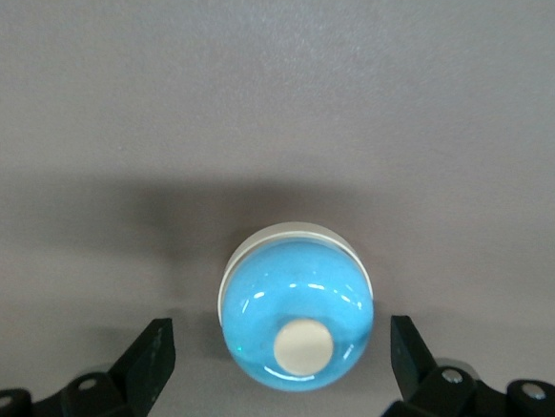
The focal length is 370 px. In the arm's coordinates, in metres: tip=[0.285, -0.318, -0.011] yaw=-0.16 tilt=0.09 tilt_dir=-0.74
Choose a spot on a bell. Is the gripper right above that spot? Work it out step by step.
Bell: pixel (297, 320)
Where the gripper would land: (281, 323)
Offset right in the image ≈ 0.004 m
Offset up in the image ≈ 0.025 m
Image right, in the arm's axes = (cos(yaw), sin(yaw)) = (cos(-0.16), sin(-0.16)) = (0.987, -0.159)
Image up, in the arm's axes = (-sin(yaw), cos(yaw)) = (0.159, 0.987)
Move = offset right × image right + offset up × image up = 0.004 × (0.987, -0.159) + 0.025 × (0.159, 0.987) = (0.008, 0.024) m
Target = tip + move = (0.285, -0.318) + (0.008, 0.024) = (0.293, -0.294) m
Length of the move = √(0.008² + 0.024²) = 0.025 m
Lined up (within 0.02 m)? 0.025 ≥ 0.02, so no
